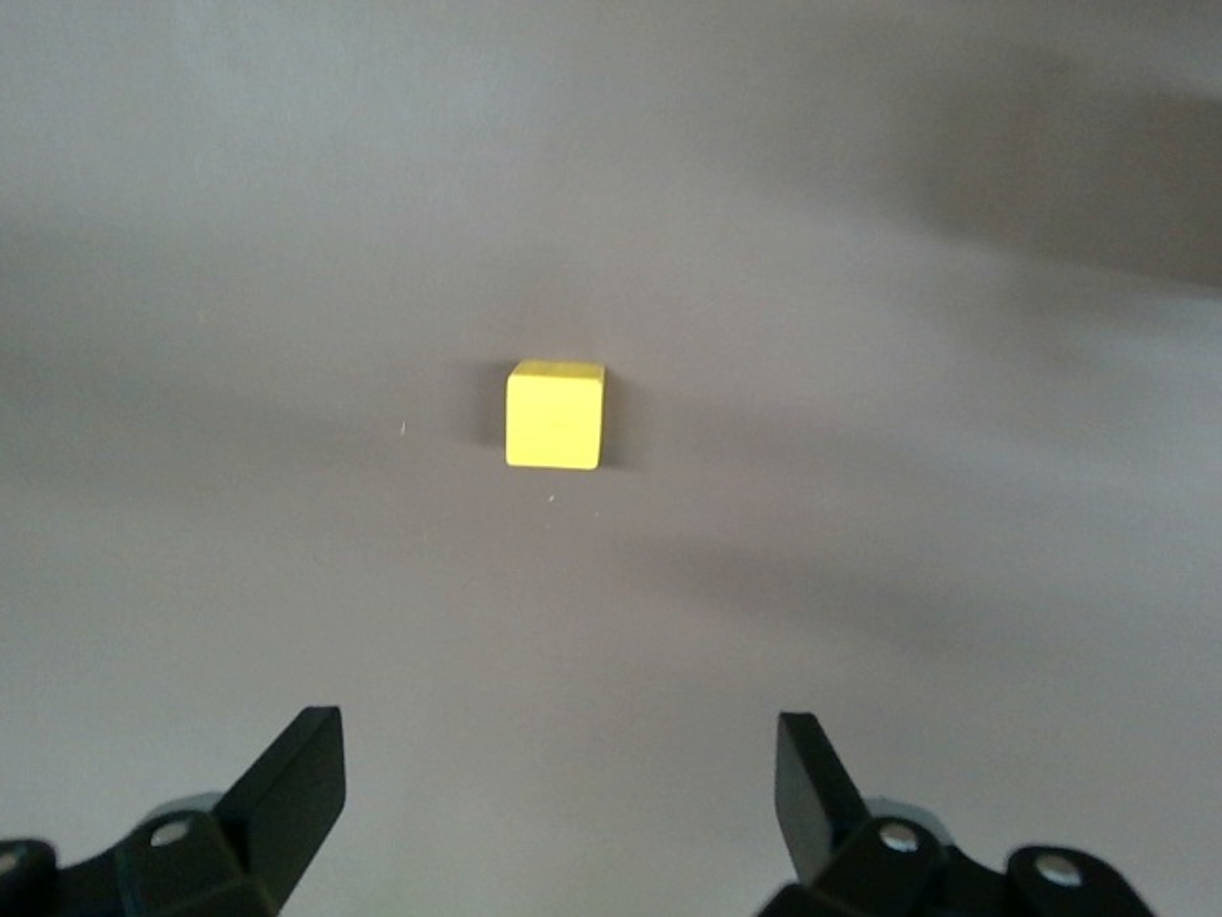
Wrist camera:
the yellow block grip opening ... 4.9 cm.
